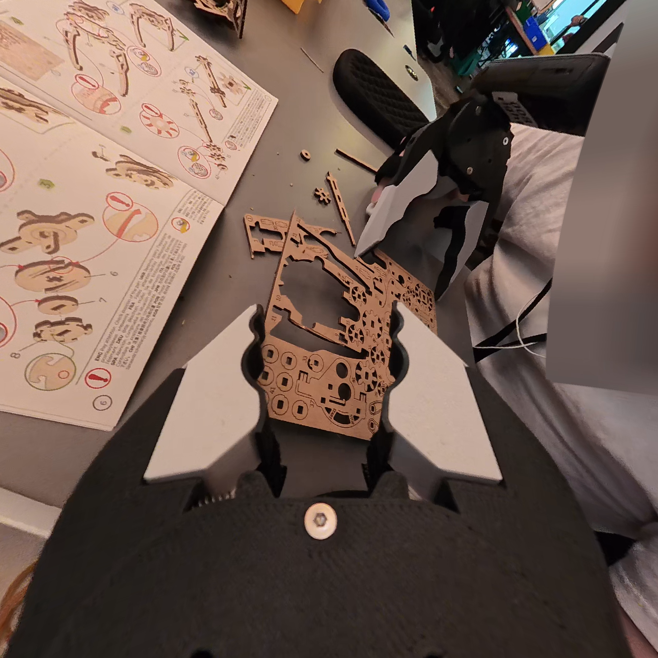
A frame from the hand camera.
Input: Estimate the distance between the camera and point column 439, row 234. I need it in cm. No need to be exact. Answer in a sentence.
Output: I'd say 30 cm.
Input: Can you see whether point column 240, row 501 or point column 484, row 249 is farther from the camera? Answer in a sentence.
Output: Point column 484, row 249 lies farther out.
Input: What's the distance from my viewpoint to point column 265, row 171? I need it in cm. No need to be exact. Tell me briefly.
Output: Depth: 22 cm.
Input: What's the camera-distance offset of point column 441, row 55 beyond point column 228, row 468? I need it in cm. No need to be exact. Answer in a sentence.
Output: It's 171 cm farther away.
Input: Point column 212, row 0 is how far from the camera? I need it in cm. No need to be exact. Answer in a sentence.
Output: The depth is 24 cm.
